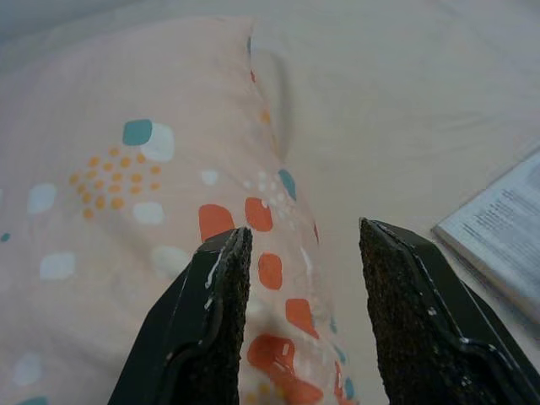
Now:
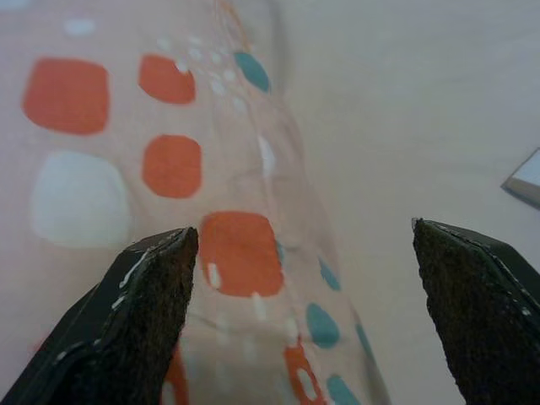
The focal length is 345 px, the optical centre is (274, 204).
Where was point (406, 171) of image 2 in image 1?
hidden
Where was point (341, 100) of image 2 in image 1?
[336, 176]
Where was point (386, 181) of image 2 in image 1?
hidden
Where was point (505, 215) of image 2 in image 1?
hidden
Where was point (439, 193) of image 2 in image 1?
hidden
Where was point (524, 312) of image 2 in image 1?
on the gripper
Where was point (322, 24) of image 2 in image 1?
[324, 98]
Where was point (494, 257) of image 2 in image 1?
on the gripper
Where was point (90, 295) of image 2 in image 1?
on the gripper
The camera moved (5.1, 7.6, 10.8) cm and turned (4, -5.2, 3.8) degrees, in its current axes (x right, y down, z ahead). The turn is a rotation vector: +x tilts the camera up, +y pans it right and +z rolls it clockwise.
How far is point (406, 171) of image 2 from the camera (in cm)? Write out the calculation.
Match in image 1: hidden, so can't triangulate
Depth ≈ 22.7 cm
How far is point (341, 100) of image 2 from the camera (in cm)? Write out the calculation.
Match in image 1: (336, 176)
Lens distortion: small
Corrected for the turn = (336, 176) rotated by (-4, 5.2, -3.8) degrees = (367, 195)
Shift in y = 195 - 100 = 95 px
Pixels from centre = 195 - 204 = -9 px
Depth = (focal length · move down - pixels from centre · move ahead) / shift = (345 · 7.6 - (-9) · 10.8) / 95 = (2622 - (-97.2)) / 95 = 2719.2 / 95 = 28.6 cm
